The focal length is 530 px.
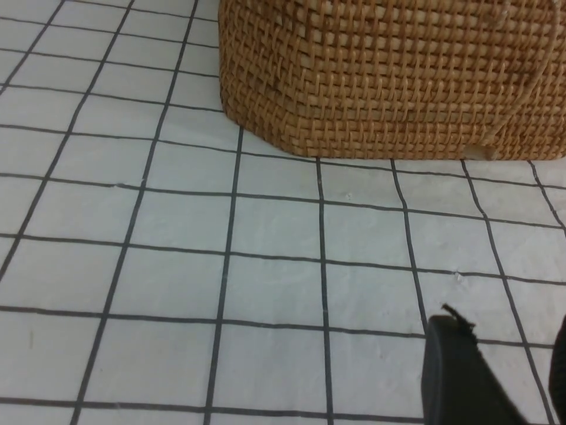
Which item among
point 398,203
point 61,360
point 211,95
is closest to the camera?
point 61,360

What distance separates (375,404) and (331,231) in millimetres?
100

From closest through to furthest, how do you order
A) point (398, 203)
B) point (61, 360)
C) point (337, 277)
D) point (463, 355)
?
1. point (463, 355)
2. point (61, 360)
3. point (337, 277)
4. point (398, 203)

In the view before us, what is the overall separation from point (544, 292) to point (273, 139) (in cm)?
17.9

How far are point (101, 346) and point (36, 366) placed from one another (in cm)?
2.4

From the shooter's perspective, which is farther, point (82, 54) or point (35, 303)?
point (82, 54)

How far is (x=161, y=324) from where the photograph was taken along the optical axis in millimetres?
236

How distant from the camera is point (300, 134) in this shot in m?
0.324

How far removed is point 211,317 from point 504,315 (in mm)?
145

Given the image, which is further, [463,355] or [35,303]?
[35,303]

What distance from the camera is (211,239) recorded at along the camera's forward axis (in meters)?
0.276

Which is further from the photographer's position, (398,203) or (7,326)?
(398,203)

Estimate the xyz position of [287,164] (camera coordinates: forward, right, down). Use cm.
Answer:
(32.8, 0.3, -2.9)

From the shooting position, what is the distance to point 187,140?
0.331 m

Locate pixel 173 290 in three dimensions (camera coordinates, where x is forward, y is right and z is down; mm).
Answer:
(250, -51, 36)

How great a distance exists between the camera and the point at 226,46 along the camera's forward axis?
0.334m

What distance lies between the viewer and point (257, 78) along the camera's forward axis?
31.9 cm

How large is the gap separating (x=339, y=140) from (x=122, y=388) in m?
0.189

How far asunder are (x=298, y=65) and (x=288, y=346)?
6.02 inches

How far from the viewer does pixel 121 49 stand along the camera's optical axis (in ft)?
1.304

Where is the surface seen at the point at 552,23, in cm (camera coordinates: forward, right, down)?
(28.7, 14.6, -10.3)

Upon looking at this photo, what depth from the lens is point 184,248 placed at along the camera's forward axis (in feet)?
0.884

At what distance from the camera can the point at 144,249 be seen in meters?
0.266
